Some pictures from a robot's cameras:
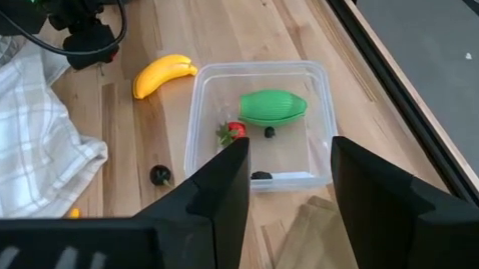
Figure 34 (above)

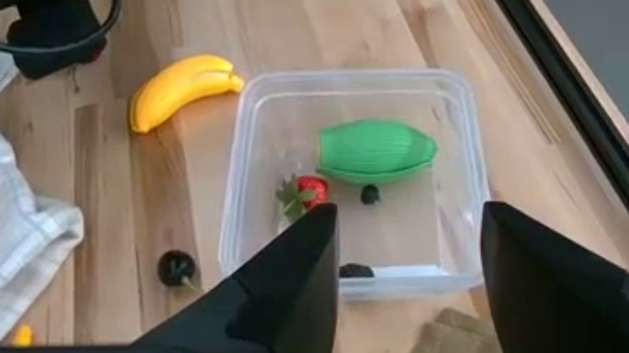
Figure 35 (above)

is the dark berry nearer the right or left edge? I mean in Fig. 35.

Left

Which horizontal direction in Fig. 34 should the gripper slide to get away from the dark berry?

Right

